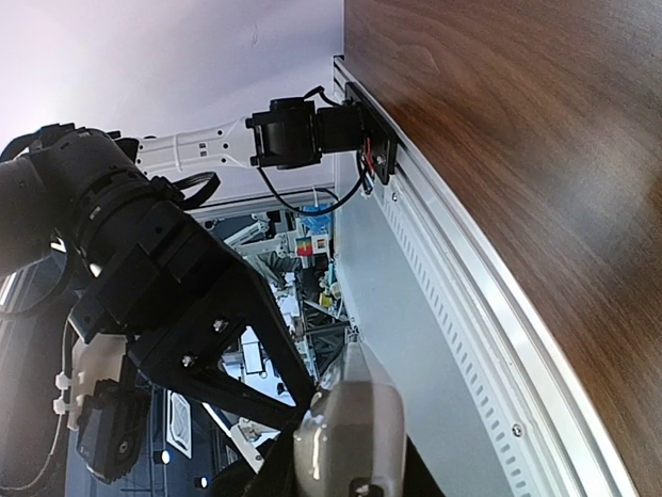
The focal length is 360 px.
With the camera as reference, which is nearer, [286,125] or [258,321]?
[258,321]

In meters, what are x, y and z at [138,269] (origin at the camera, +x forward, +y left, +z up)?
(0.121, 0.071, -0.008)

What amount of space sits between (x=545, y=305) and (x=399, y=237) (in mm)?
247

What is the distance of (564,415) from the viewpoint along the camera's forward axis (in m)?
0.167

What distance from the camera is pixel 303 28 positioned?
1.735 ft

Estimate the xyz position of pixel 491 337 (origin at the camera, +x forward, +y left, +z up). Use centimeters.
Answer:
(24.8, -12.1, -6.7)

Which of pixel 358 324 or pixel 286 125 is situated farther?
pixel 358 324

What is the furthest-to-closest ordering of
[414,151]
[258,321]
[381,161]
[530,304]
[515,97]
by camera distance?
1. [381,161]
2. [414,151]
3. [530,304]
4. [515,97]
5. [258,321]

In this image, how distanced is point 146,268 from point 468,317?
242mm

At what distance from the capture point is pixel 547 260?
0.179 metres

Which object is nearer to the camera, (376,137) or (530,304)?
(530,304)

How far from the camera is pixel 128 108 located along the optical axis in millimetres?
563

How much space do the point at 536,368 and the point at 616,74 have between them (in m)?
0.175

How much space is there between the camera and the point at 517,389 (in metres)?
0.217

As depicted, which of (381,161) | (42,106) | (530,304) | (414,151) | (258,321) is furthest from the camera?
(42,106)

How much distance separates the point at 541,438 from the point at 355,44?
1.668 ft

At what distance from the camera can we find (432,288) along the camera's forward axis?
0.347 m

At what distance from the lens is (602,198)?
0.432 ft

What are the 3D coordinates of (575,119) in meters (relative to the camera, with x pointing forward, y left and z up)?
(0.138, -0.117, 0.061)

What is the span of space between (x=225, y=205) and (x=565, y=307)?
691 millimetres

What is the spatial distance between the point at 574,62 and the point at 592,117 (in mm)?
29

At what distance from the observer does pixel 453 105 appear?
25.1cm

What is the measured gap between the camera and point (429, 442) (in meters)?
0.405
